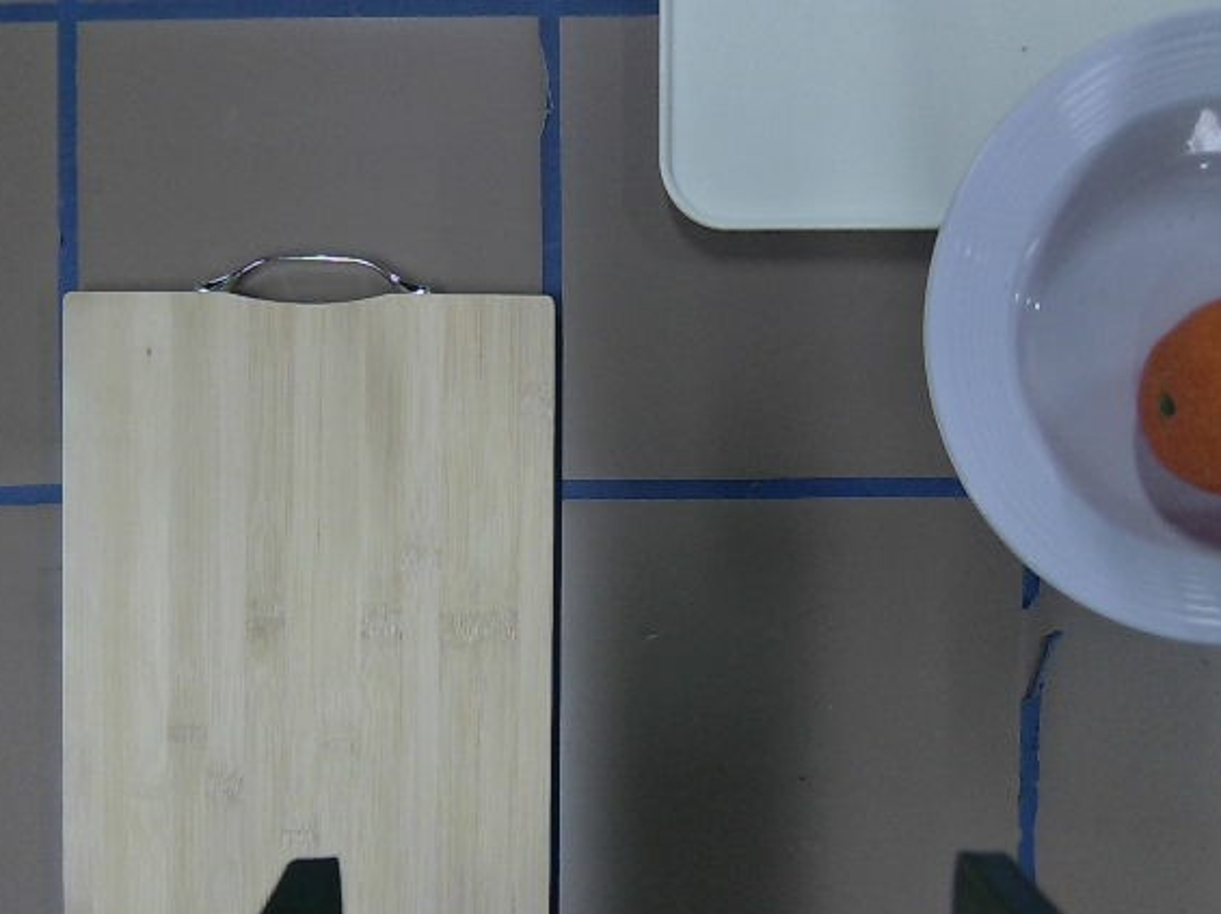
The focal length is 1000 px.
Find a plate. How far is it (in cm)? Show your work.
Location: (1096, 225)
Endpoints: (1085, 50), (1085, 603)
Span in pixels = 603 - 50 = 553 px
True span ~ 19.7 cm
Distance from the camera = focal length * true span / span in pixels = 1000 * 19.7 / 553 = 35.6 cm
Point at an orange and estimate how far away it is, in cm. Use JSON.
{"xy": [1191, 400], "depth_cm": 36.0}
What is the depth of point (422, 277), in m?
0.495
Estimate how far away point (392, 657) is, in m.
0.492
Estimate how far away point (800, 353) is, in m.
0.495
